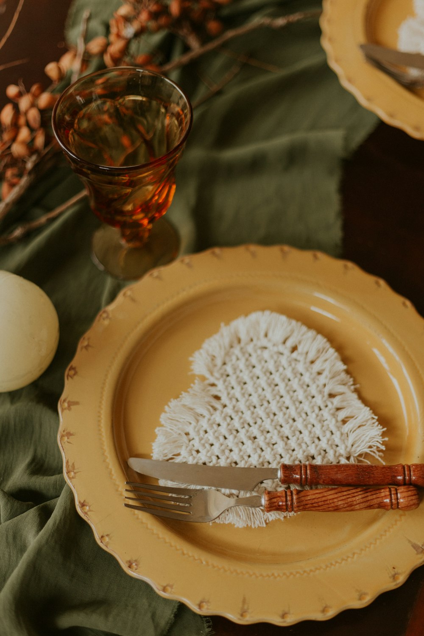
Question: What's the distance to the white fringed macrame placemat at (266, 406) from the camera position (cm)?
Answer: about 53.2 cm

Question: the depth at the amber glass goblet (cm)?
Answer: about 59.8 cm

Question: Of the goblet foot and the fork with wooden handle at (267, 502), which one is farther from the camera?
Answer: the goblet foot

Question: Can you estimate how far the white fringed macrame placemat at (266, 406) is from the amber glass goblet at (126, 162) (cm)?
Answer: about 20.9 cm

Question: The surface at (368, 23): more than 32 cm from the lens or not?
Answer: yes

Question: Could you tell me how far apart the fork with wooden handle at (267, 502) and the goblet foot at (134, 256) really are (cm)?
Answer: about 23.5 cm

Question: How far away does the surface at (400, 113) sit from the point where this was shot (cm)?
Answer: about 56.7 cm

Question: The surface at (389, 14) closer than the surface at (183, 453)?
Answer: no

